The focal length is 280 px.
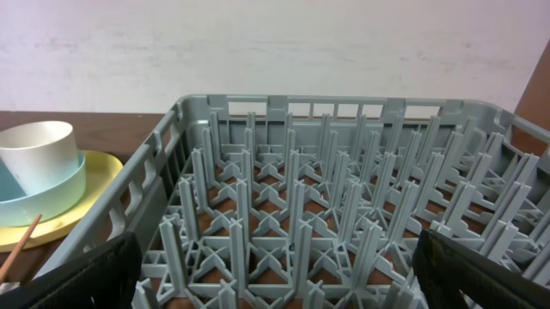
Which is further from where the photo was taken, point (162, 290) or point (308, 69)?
point (308, 69)

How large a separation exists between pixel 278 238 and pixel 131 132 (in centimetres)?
38.2

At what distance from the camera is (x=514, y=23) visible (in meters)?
0.514

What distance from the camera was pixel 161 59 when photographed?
0.550m

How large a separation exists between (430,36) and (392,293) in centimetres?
49.3

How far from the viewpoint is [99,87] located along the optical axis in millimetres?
578

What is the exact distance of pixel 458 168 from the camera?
437 mm

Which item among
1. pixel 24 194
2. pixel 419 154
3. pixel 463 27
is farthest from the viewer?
pixel 463 27

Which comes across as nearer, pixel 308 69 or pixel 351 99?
pixel 351 99

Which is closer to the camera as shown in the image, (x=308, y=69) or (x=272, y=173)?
(x=272, y=173)

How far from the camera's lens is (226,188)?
36.3cm

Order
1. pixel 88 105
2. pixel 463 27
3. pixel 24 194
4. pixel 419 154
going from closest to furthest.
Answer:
pixel 24 194
pixel 419 154
pixel 463 27
pixel 88 105

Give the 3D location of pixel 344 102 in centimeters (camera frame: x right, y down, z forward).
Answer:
(10.9, -7.7, 42.4)

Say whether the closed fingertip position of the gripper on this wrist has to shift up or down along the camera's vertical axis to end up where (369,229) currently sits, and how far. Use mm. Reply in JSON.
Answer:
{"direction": "down", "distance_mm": 26}

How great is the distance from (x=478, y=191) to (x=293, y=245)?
0.275 m

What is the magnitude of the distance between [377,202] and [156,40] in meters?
0.487

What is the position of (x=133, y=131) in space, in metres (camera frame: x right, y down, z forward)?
(-0.265, -0.041, 0.531)

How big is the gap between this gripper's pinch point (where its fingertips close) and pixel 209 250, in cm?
20.4

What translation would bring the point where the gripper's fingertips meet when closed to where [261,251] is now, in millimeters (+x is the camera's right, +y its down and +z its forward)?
(-11, 64, 186)

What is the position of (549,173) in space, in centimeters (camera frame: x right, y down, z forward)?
(32.0, 2.4, 31.9)

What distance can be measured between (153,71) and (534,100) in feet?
2.549

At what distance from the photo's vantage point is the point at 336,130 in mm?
435

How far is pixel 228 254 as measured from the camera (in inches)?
11.02

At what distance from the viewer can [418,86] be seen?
1.884ft

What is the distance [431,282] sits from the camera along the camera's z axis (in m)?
0.081

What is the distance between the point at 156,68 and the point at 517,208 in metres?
0.602

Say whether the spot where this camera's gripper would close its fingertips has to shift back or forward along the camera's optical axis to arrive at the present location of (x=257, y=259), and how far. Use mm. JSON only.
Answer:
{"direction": "forward", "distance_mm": 184}
